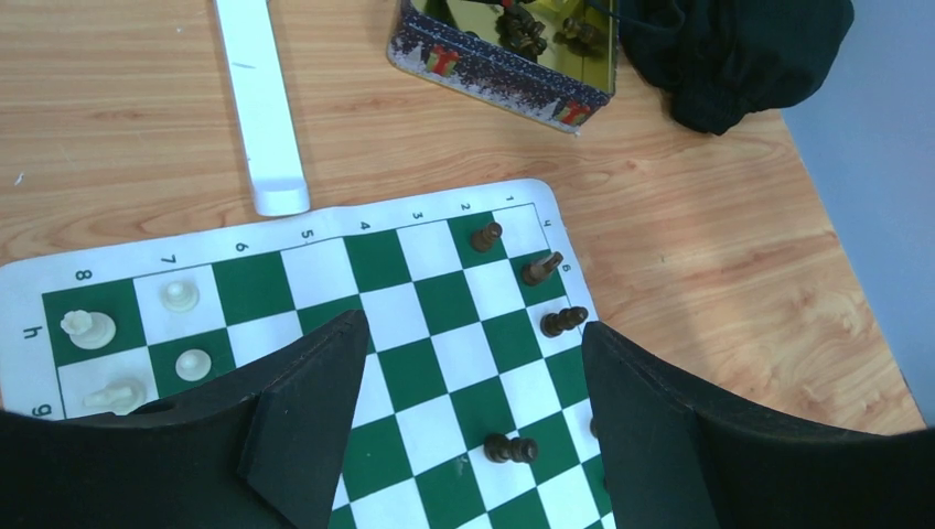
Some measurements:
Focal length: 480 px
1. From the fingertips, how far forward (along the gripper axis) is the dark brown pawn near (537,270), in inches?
5 in
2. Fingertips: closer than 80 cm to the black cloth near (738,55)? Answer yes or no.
Yes
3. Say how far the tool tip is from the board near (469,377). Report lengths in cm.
16 cm
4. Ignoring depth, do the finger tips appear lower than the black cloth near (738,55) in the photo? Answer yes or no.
Yes
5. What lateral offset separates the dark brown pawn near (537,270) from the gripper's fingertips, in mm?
40 mm to the right
